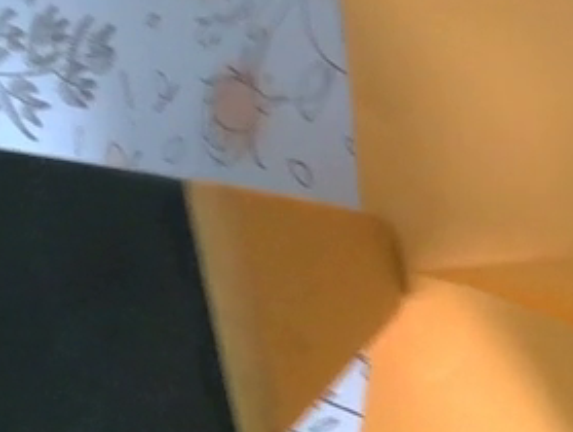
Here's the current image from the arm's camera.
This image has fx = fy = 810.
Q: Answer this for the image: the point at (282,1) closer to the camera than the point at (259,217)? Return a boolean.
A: False
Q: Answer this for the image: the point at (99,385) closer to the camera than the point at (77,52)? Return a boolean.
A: True
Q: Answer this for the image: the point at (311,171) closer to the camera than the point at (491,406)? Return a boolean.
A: False
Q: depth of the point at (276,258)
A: 103 millimetres
